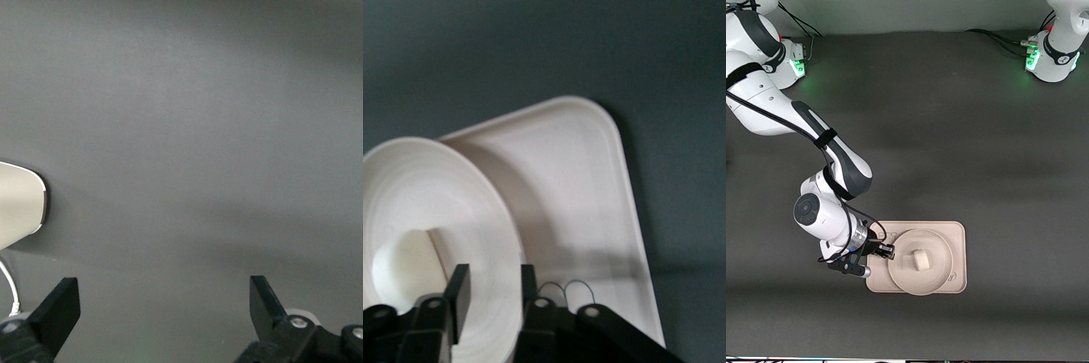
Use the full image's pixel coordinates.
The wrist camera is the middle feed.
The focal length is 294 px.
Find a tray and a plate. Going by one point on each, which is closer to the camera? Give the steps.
Tray: pixel (574, 174), depth ≈ 19.6 cm
Plate: pixel (421, 190), depth ≈ 25.3 cm
Depths: 19.6 < 25.3
Closer to the camera: tray
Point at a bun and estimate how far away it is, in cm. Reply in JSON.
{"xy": [403, 267], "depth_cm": 21.5}
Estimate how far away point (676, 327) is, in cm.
18.0
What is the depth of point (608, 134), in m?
0.18
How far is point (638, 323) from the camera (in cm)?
18.7
